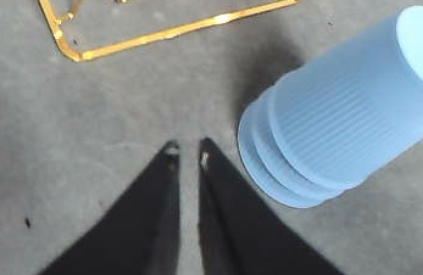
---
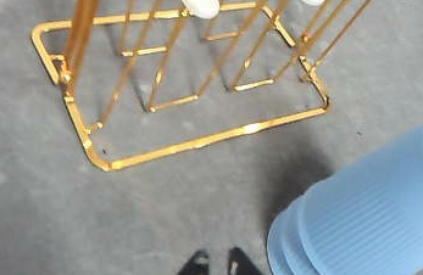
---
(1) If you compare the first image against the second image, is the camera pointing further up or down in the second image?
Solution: up
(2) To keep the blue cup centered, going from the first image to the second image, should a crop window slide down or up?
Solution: down
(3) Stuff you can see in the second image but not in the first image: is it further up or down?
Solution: up
